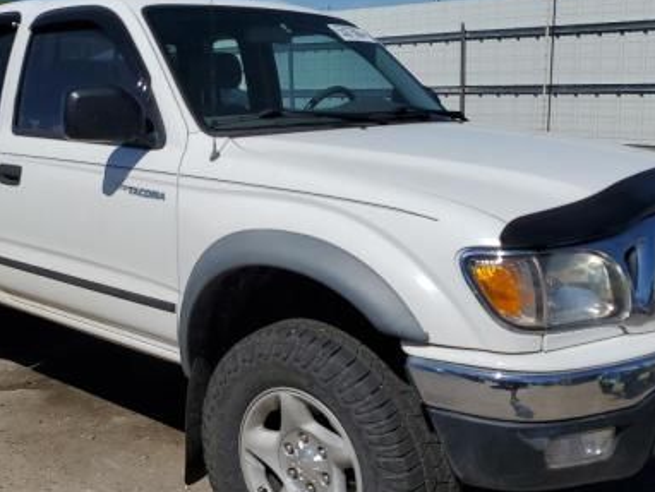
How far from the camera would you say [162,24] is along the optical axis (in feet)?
12.1

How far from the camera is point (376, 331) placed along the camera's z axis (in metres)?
2.84

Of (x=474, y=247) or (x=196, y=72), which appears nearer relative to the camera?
(x=474, y=247)

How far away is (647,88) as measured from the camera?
14.3 meters

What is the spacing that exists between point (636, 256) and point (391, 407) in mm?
797

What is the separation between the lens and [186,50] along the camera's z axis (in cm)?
366

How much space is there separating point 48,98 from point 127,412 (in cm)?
157

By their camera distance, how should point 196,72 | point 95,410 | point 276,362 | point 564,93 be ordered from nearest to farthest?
1. point 276,362
2. point 196,72
3. point 95,410
4. point 564,93

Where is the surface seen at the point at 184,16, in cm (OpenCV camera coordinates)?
(-58, -93, 382)

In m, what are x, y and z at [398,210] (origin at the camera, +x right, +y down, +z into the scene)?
(0.20, -0.10, 2.66)

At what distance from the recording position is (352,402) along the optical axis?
8.73ft

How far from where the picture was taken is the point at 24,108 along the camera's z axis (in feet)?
13.3

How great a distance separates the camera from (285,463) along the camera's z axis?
2.96 m

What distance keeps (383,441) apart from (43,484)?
180cm

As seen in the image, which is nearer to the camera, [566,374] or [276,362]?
[566,374]

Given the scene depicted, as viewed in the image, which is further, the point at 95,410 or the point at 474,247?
the point at 95,410

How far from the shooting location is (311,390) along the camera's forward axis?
9.10ft

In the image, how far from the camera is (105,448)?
4.12m

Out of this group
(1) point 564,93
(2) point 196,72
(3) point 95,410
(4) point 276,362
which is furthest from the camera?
(1) point 564,93

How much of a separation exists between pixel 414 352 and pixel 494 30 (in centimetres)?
1419

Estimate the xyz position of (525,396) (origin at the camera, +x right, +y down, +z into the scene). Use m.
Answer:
(0.50, 0.39, 2.41)

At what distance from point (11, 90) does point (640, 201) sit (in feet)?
8.89

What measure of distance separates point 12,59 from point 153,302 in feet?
4.85
